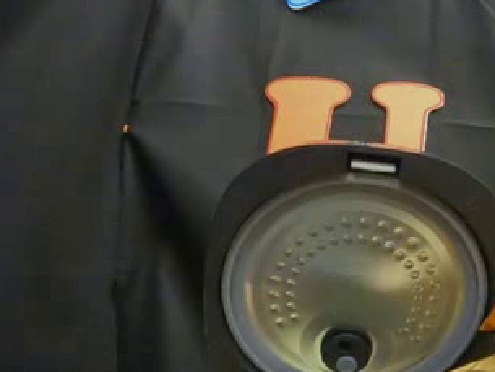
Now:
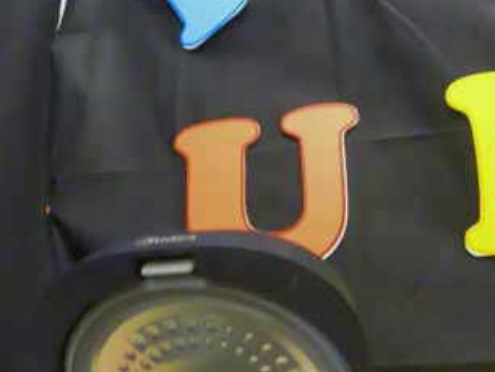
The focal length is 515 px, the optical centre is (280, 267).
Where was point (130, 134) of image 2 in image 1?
[221, 73]
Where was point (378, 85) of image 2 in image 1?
[466, 77]
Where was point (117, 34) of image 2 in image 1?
out of view
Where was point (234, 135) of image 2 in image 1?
[325, 94]
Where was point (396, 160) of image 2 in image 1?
[470, 145]
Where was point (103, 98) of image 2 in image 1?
[201, 37]
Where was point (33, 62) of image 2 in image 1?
out of view
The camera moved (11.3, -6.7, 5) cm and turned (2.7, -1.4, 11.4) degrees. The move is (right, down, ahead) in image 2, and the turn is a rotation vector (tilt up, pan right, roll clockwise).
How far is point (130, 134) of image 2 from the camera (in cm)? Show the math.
Match in image 1: (221, 73)
Lens distortion: too large to triangulate
Depth ≈ 88.9 cm
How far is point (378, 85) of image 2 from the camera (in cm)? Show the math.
Match in image 1: (466, 77)
Lens distortion: too large to triangulate
Depth ≈ 74.0 cm
